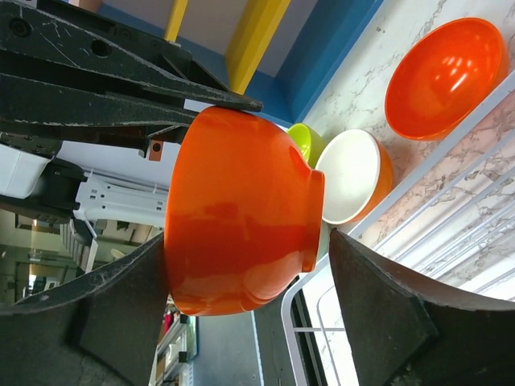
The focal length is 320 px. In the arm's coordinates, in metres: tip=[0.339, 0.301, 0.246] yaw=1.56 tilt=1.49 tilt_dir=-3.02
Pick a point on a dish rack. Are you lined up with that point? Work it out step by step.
Dish rack: pixel (455, 236)
Going straight down, the gripper lands at: (502, 294)
Gap right in the picture ≈ -0.019 m
Gap up in the picture ≈ 0.058 m
Picture right, in the arm's axes = (cos(yaw), sin(yaw)) = (cos(1.56), sin(1.56)) = (0.011, 1.000)
Picture up, in the arm's axes = (-sin(yaw), cos(yaw)) = (-1.000, 0.011)
Move = gap right × picture right + gap up × picture up = -0.019 × (0.011, 1.000) + 0.058 × (-1.000, 0.011) = (-0.058, -0.018) m
Target = tip + move = (0.339, 0.301) + (-0.058, -0.018) = (0.281, 0.283) m
Distance to move = √((-0.058)² + (-0.018)²) = 0.061 m
Lined up (within 0.02 m)? 0.061 ≥ 0.02, so no
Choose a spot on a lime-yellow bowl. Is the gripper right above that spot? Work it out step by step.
Lime-yellow bowl: pixel (310, 142)
Going straight down, the gripper lands at: (502, 294)
Gap right in the picture ≈ -0.141 m
Gap up in the picture ≈ 0.241 m
Picture right, in the arm's axes = (cos(yaw), sin(yaw)) = (cos(1.56), sin(1.56)) = (0.011, 1.000)
Picture up, in the arm's axes = (-sin(yaw), cos(yaw)) = (-1.000, 0.011)
Move = gap right × picture right + gap up × picture up = -0.141 × (0.011, 1.000) + 0.241 × (-1.000, 0.011) = (-0.243, -0.138) m
Target = tip + move = (0.339, 0.301) + (-0.243, -0.138) = (0.096, 0.163) m
Distance to move = √((-0.243)² + (-0.138)²) = 0.279 m
Lined up (within 0.02 m)? 0.279 ≥ 0.02, so no
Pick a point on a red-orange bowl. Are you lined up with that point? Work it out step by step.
Red-orange bowl: pixel (245, 196)
Going straight down, the gripper lands at: (502, 294)
Gap right in the picture ≈ 0.025 m, ignoring height (the point only appears left of the landing spot because of the viewpoint)
Gap up in the picture ≈ 0.004 m
Picture right, in the arm's axes = (cos(yaw), sin(yaw)) = (cos(1.56), sin(1.56)) = (0.011, 1.000)
Picture up, in the arm's axes = (-sin(yaw), cos(yaw)) = (-1.000, 0.011)
Move = gap right × picture right + gap up × picture up = 0.025 × (0.011, 1.000) + 0.004 × (-1.000, 0.011) = (-0.004, 0.025) m
Target = tip + move = (0.339, 0.301) + (-0.004, 0.025) = (0.335, 0.326) m
Distance to move = √((-0.004)² + 0.025²) = 0.025 m
Lined up (within 0.02 m)? 0.025 ≥ 0.02, so no
